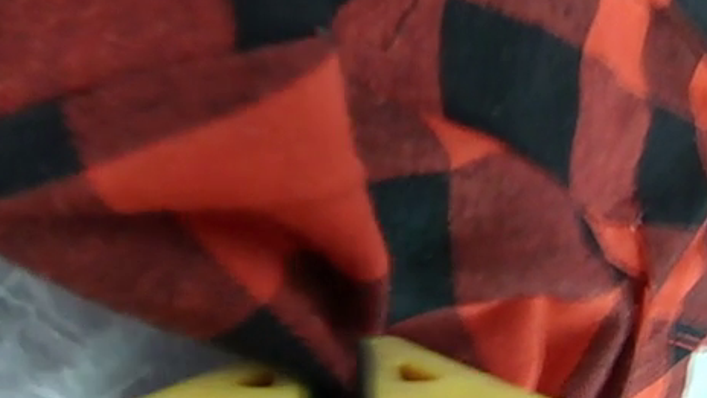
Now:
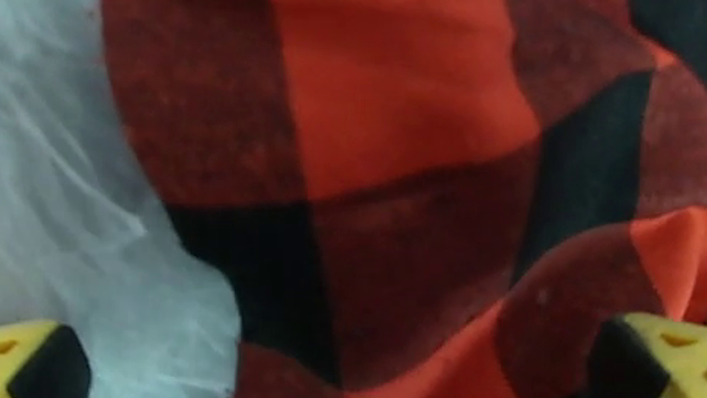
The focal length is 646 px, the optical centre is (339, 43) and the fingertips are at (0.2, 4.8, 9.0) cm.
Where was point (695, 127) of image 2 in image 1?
[521, 218]
